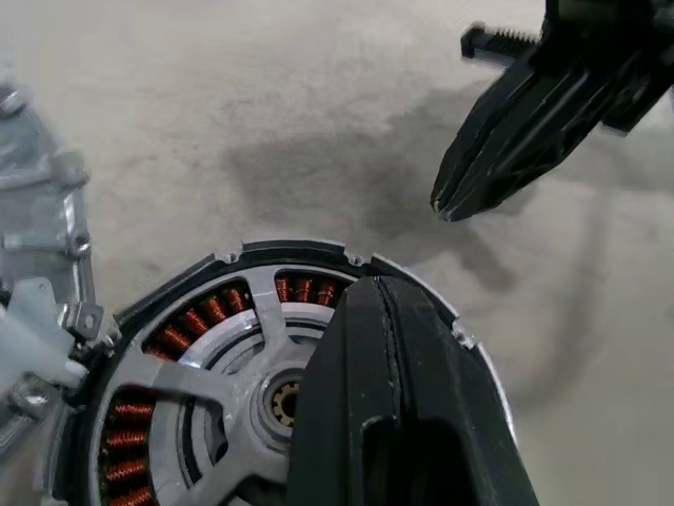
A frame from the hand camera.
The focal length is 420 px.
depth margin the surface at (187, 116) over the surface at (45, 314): 4.8 inches.
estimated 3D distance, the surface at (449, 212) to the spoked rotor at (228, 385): 3.2 inches.
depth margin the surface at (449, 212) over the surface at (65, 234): 1.5 inches.
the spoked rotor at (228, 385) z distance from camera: 4.0 inches.
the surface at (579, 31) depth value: 5.1 inches.
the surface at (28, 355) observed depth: 3.1 inches.
